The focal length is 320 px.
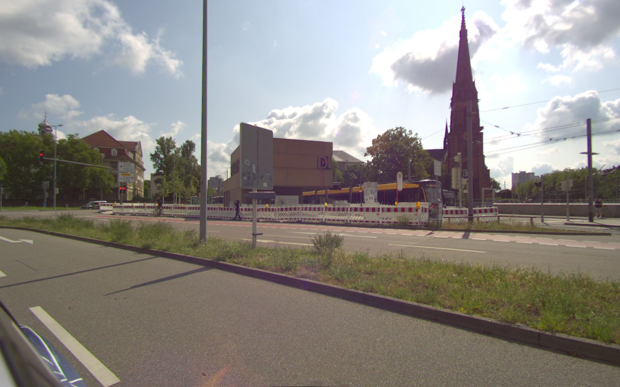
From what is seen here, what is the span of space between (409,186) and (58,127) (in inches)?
1969

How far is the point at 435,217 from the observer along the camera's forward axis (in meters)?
16.4

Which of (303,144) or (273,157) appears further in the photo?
(303,144)

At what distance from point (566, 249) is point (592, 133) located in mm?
18755

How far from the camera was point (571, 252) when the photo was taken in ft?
30.0

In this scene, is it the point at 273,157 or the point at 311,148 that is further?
the point at 311,148

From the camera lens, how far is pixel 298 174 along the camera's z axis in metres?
32.9

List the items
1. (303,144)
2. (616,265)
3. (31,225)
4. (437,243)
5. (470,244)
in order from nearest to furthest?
1. (616,265)
2. (470,244)
3. (437,243)
4. (31,225)
5. (303,144)

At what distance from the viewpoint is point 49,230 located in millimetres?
15266

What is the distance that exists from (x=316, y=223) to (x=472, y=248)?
1215 centimetres

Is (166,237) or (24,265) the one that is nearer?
(24,265)

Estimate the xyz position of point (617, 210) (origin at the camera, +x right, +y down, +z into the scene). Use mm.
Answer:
(30486, 1693, 31479)

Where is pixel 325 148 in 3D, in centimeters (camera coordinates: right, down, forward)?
(213, -453, 3395)

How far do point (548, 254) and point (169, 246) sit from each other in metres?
10.6

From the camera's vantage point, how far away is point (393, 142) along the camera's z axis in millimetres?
78250

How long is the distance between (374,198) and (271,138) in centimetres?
1748

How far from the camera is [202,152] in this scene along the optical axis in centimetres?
966

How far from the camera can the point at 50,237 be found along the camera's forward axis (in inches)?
537

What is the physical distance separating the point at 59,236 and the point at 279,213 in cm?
1312

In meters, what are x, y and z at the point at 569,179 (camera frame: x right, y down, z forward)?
(20.72, -1.01, 25.28)

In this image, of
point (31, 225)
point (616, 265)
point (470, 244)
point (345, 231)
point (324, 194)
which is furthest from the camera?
point (324, 194)

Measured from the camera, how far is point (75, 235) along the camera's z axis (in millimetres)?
13256

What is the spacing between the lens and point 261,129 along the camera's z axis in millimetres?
8493
